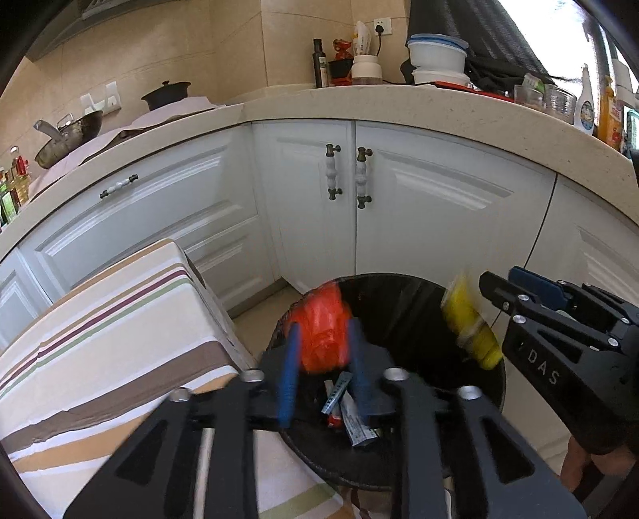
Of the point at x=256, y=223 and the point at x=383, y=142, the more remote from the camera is the point at x=256, y=223.
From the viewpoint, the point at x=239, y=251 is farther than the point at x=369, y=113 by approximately 495 millimeters.
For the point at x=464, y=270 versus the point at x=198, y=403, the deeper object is the point at x=464, y=270.
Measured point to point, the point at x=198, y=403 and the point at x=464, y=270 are 405 millimeters apart.
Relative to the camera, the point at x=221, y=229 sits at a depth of 732 millimeters.
